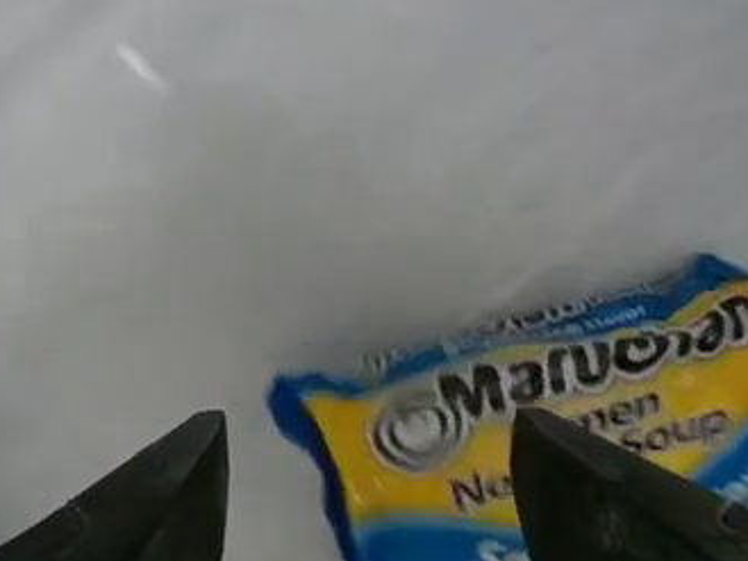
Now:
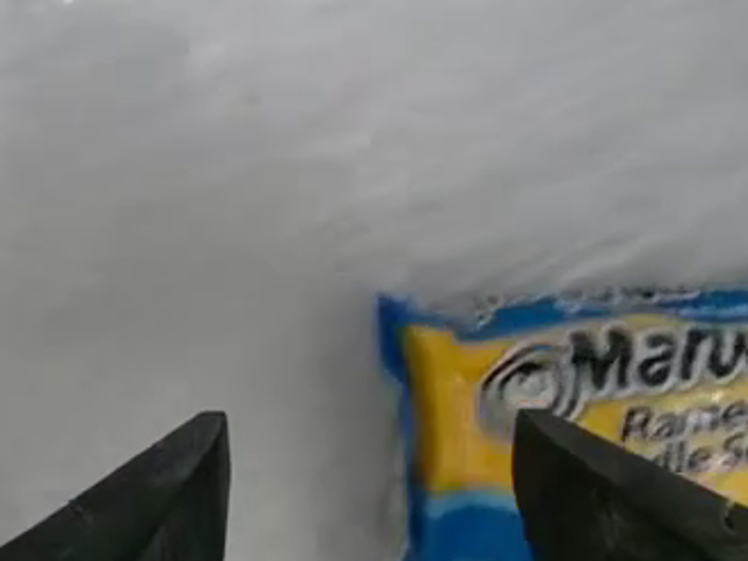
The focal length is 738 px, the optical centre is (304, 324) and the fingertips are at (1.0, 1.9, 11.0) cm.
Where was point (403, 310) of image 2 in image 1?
[298, 384]
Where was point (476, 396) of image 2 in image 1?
[369, 442]
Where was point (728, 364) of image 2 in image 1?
[599, 372]
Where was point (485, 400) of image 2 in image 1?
[380, 443]
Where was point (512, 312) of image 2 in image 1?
[403, 362]
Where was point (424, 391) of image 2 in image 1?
[325, 445]
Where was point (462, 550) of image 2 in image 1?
out of view
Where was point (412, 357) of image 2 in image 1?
[311, 420]
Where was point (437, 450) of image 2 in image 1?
[347, 490]
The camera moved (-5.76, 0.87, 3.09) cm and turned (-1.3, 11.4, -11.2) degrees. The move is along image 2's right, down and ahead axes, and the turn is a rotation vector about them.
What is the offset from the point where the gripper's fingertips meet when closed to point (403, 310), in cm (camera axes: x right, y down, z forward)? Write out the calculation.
In image 1: (298, 384)
Lens distortion: small
Without the rotation = (298, 384) rotated by (1.3, -11.4, 11.2) degrees = (140, 352)
Shift in x = 140 - 403 = -263 px
Pixels from centre = 140 - 304 = -164 px
Depth = (focal length * move right - pixels from centre * move ahead) / shift = (738 * (-5.76) - (-164) * 3.09) / (-263) = (-4250.88 - (-506.76)) / (-263) = -3744.12 / (-263) = 14.2 cm
Right of the camera = (x - centre x) * depth / focal length = (403 - 304) * 14.2 / 738 = 1.9 cm
Down from the camera = (y - centre y) * depth / focal length = (310 - 324) * 14.2 / 738 = -0.3 cm
From the fingertips = (right, down, depth) - fingertips = (1.9, -0.3, 14.2) - (1.0, 1.9, 11.0) = (0.9, -2.2, 3.2) cm
If I closed now, would that point be between the fingertips? no
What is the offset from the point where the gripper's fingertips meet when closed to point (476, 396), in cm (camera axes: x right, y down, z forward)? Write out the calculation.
In image 1: (369, 442)
Lens distortion: small
Without the rotation = (369, 442) rotated by (1.3, -11.4, 11.2) degrees = (200, 422)
Shift in x = 200 - 476 = -276 px
Pixels from centre = 200 - 304 = -104 px
Depth = (focal length * move right - pixels from centre * move ahead) / shift = (738 * (-5.76) - (-104) * 3.09) / (-276) = (-4250.88 - (-321.36)) / (-276) = -3929.52 / (-276) = 14.2 cm
Right of the camera = (x - centre x) * depth / focal length = (476 - 304) * 14.2 / 738 = 3.3 cm
Down from the camera = (y - centre y) * depth / focal length = (396 - 324) * 14.2 / 738 = 1.4 cm
From the fingertips = (right, down, depth) - fingertips = (3.3, 1.4, 14.2) - (1.0, 1.9, 11.0) = (2.3, -0.5, 3.2) cm
If I closed now, would that point be between the fingertips? no
